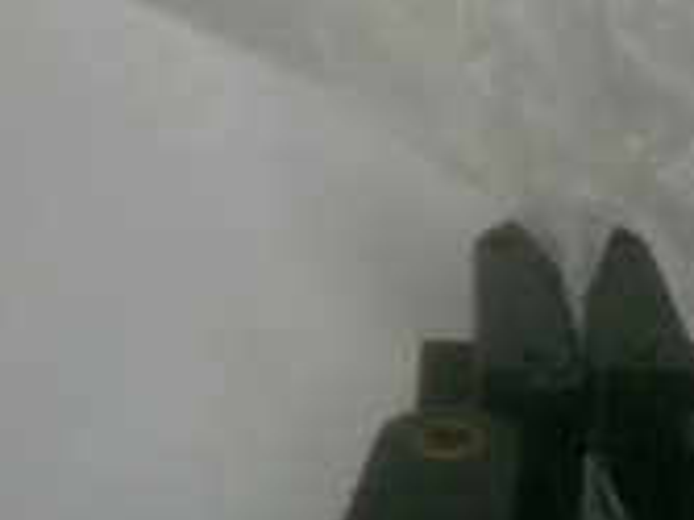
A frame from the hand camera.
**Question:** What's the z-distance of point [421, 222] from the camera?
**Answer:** About 15.0 centimetres.

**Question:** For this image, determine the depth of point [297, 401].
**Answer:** Around 14.6 centimetres.

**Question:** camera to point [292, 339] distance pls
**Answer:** Around 15.0 centimetres.

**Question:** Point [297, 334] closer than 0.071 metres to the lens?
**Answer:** No

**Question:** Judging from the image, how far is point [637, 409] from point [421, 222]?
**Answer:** Straight line: 7.7 centimetres.

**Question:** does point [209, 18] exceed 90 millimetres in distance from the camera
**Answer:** Yes

